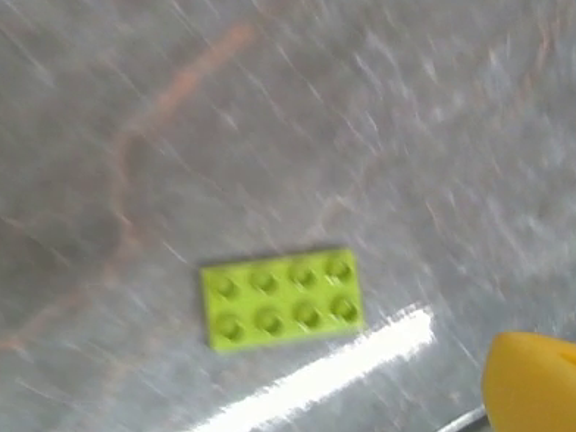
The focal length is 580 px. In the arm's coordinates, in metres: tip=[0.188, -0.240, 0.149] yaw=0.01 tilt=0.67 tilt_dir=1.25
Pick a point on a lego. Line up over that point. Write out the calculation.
Lego: at (284, 299)
Spot straight below the gripper: (139, 295)
Gap right in the picture: about 0.056 m
Gap up in the picture: about -0.003 m
Picture right, in the arm's axes = (cos(yaw), sin(yaw)) = (cos(0.01), sin(0.01)) = (1.000, 0.010)
Picture up, in the arm's axes = (-sin(yaw), cos(yaw)) = (-0.010, 1.000)
Move = gap right * picture right + gap up * picture up = 0.056 * (1.000, 0.010) + (-0.003) * (-0.010, 1.000) = (0.056, -0.002) m
Target = tip + move = (0.188, -0.240) + (0.056, -0.002) = (0.244, -0.242) m
Distance to move = sqrt(0.056^2 + (-0.002)^2) = 0.056 m
Lined up before the move (within 0.02 m)? 0.056 >= 0.02, so no
